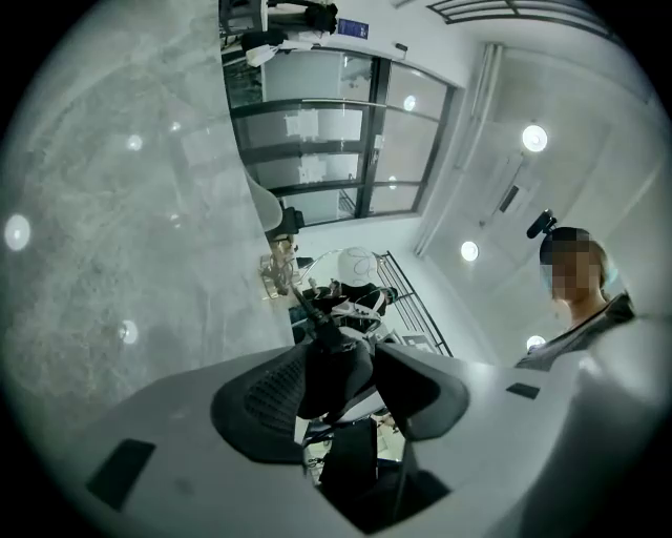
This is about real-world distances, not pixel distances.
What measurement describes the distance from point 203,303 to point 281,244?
3009 millimetres

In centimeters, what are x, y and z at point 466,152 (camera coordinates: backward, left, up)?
(-252.4, -285.8, 260.5)

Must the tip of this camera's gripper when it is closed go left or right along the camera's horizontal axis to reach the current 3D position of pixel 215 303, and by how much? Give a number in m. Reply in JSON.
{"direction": "left", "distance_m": 0.166}

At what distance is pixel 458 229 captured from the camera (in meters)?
3.77

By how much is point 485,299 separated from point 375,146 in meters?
4.56

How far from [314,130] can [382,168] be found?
5.601ft

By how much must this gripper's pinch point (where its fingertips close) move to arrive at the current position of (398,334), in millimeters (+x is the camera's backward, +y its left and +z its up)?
(-106, -78, -44)

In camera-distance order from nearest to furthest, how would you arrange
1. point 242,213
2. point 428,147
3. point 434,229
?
1. point 242,213
2. point 428,147
3. point 434,229

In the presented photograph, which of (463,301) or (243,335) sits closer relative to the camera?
(243,335)

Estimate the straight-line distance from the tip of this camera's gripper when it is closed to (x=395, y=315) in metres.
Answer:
3.87

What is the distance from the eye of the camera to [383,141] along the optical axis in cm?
268.1

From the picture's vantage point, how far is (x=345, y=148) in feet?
8.64

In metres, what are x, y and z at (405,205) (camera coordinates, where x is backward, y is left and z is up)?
(-4.269, -1.927, 1.839)

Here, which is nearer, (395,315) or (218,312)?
(218,312)

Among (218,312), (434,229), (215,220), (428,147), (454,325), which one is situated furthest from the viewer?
(434,229)

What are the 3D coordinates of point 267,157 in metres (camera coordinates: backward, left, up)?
(-2.320, 1.275, 1.961)

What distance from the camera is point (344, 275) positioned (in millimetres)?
493

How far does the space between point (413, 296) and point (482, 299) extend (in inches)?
76.45

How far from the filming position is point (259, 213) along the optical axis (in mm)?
775

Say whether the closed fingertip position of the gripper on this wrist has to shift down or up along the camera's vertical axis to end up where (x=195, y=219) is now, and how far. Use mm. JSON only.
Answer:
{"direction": "up", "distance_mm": 114}

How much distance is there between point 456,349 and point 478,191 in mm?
4021

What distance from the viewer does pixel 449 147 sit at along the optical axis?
2689 mm

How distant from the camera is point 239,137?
1.91 metres

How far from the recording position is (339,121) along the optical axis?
2205 millimetres

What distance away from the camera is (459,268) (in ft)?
12.90

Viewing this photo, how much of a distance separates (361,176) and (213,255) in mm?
3661

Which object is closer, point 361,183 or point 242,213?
point 242,213
